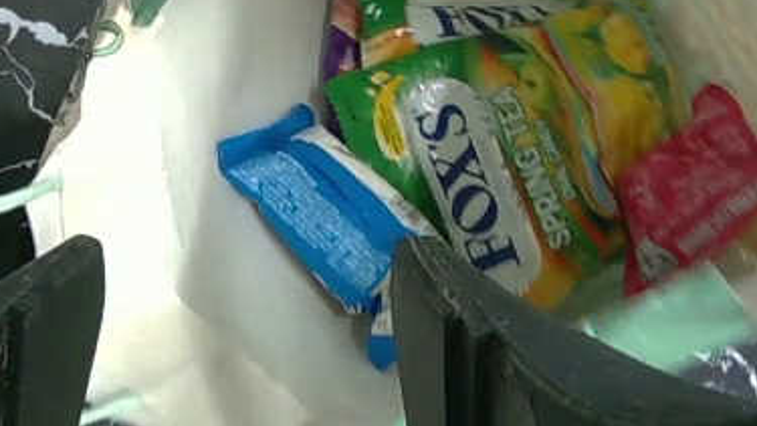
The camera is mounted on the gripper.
Q1. If the blue packet at (321, 215) were turned to face away from the red packet at (705, 192), which way would it face in the image, right or left? Return JSON.
A1. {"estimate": "left"}

Q2. If the image centre were the origin and the x-axis pointed left, would the paper bag at (231, 354)'s x value be positive or negative? Return JSON.
A2. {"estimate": "positive"}

Q3. Facing the same way as the lens, would the paper bag at (231, 354) be off to your right or left? Return JSON.
A3. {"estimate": "left"}

Q4. If the blue packet at (321, 215) is nudged a bit to the left in the camera view, does the horizontal gap between it and the red packet at (705, 192) shrink? Return JSON.
A4. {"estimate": "no"}

